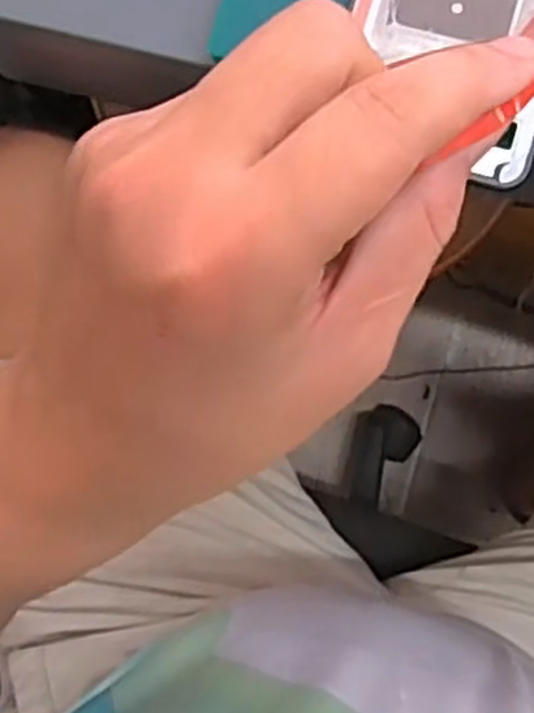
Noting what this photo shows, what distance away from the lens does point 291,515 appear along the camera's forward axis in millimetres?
602

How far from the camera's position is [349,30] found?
0.592 feet

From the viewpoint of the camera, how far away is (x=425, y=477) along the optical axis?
1.025 meters

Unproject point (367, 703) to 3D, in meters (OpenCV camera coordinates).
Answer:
(0.038, 0.124, 0.349)

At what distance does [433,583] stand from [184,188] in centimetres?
49.8

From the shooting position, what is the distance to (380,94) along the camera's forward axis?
0.566 feet

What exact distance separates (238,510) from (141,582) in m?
0.070

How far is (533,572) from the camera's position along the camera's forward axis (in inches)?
22.92

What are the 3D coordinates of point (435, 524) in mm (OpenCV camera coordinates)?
(190, 182, 1029)

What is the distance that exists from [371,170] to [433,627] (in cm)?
31.2

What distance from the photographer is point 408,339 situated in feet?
3.384

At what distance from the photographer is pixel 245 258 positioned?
0.556 feet

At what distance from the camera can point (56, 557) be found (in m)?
0.241

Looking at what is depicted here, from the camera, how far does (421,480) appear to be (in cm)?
102.4

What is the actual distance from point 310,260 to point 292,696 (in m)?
0.216

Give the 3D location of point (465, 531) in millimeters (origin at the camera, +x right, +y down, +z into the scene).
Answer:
(225, 189, 1033)
